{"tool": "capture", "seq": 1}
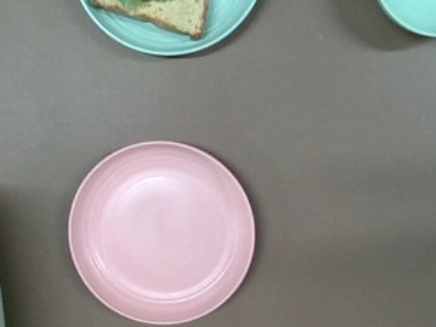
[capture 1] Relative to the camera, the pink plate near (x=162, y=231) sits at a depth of 60.0 centimeters.
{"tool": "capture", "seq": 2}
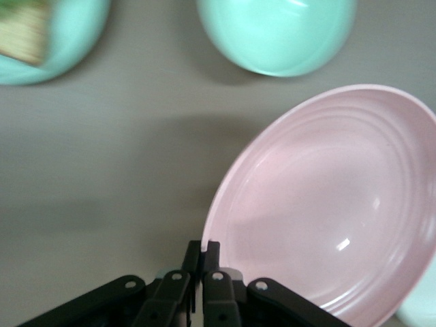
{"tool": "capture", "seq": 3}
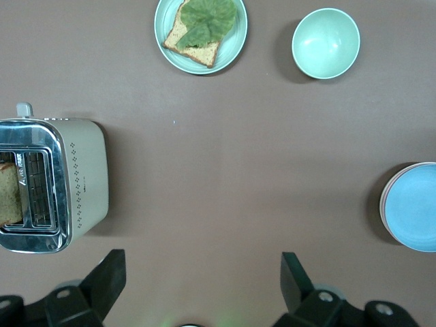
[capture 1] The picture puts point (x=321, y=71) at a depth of 58.7 centimeters.
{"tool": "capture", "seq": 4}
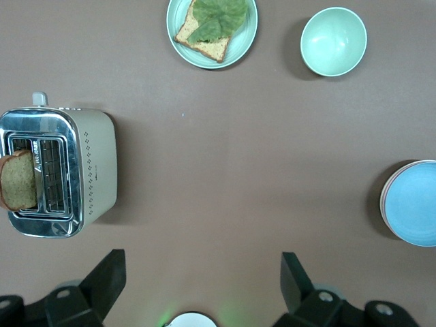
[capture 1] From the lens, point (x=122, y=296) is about 59.8 centimeters away.
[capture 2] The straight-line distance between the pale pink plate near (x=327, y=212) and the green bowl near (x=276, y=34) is 19.8 centimeters.
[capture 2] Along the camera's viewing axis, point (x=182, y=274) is 11.9 centimeters out.
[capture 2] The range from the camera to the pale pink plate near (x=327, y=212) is 17.9 centimeters.
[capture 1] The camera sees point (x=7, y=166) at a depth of 59.8 centimeters.
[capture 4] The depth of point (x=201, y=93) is 61.8 centimeters.
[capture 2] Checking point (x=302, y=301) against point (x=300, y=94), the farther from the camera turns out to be point (x=300, y=94).
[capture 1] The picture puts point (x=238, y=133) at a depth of 59.3 centimeters.
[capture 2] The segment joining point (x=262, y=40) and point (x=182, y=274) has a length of 24.8 centimeters.
